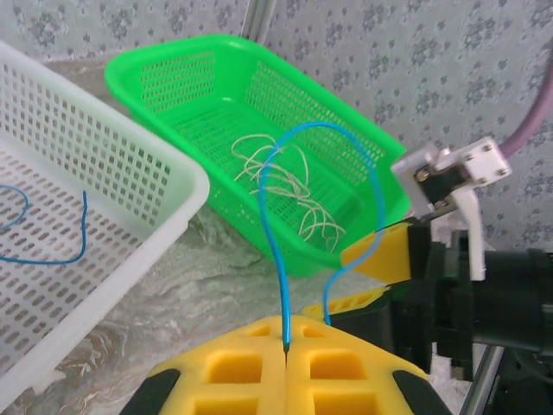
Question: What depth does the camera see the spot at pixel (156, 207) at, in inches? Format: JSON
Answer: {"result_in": 13.7}

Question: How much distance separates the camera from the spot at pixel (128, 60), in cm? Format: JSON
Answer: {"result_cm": 40.2}

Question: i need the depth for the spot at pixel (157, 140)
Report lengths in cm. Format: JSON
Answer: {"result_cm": 31.8}

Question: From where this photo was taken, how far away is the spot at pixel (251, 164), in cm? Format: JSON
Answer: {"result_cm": 48.8}

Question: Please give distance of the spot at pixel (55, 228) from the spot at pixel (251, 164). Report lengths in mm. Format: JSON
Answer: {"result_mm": 252}

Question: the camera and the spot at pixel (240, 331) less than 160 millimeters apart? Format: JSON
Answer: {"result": true}

